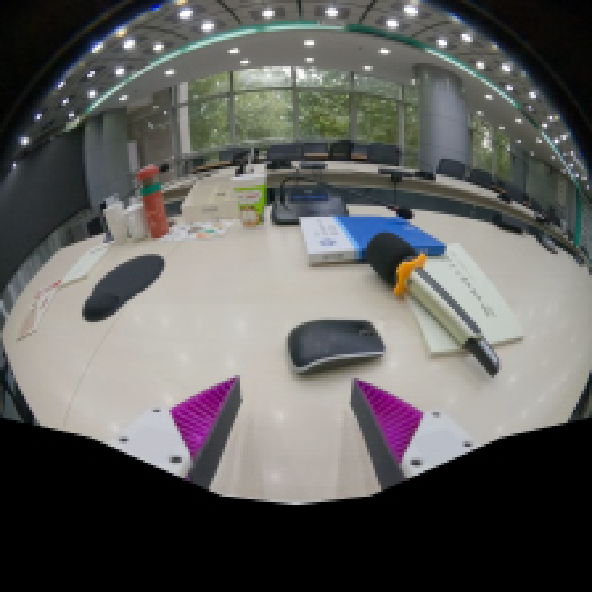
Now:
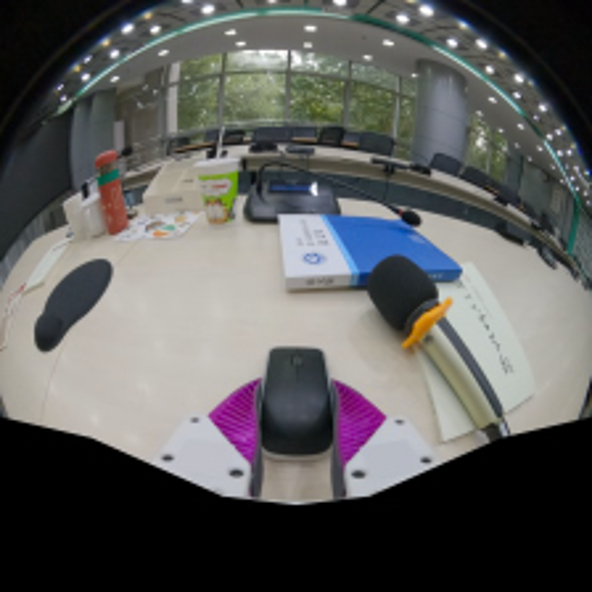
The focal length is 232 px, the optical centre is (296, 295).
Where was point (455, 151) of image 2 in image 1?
[460, 155]
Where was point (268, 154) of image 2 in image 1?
[284, 171]
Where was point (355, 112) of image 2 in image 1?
[363, 123]
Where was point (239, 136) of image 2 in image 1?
[253, 154]
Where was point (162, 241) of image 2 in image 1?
[204, 241]
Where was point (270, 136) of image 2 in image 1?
[284, 153]
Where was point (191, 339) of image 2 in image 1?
[242, 295]
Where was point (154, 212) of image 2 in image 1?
[192, 220]
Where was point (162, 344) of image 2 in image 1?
[219, 300]
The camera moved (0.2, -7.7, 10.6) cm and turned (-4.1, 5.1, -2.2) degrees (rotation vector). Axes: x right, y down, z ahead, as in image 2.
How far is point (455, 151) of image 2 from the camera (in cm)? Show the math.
Match in image 1: (460, 155)
Lens distortion: too large to triangulate
Depth by eye ~ 252.5 cm
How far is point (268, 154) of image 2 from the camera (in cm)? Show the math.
Match in image 1: (284, 171)
Lens distortion: too large to triangulate
Depth by eye ~ 134.1 cm
